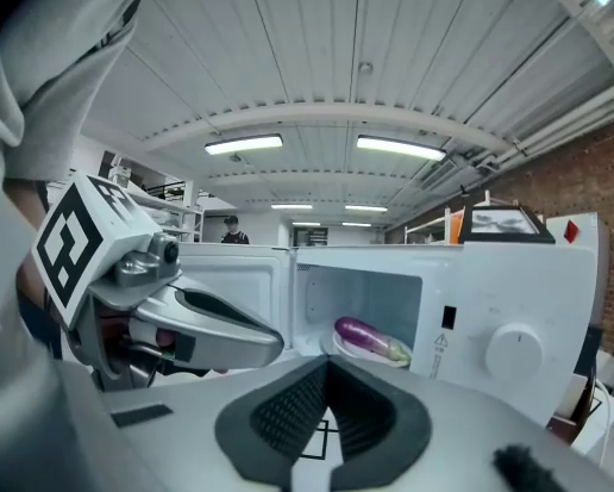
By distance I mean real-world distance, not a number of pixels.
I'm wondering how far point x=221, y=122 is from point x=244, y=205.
approx. 3.4 metres
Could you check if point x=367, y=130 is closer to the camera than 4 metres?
yep
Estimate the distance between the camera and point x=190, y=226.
approx. 3.6 metres
